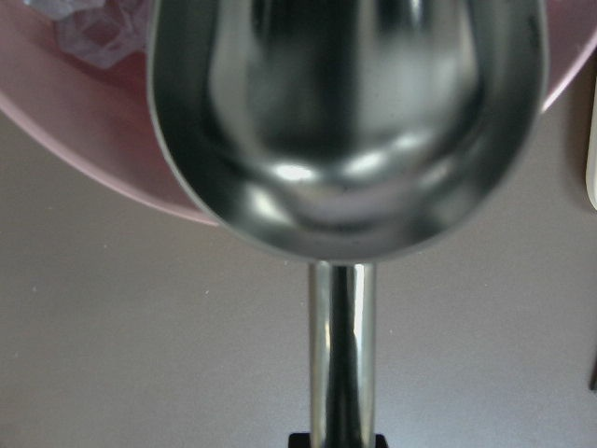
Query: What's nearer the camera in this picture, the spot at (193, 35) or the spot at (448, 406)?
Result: The spot at (193, 35) sits closer.
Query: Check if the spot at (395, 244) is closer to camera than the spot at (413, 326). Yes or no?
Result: Yes.
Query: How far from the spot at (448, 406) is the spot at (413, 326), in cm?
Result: The distance is about 7.3 cm.
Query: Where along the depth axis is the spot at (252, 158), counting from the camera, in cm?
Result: Roughly 11.3 cm from the viewpoint.
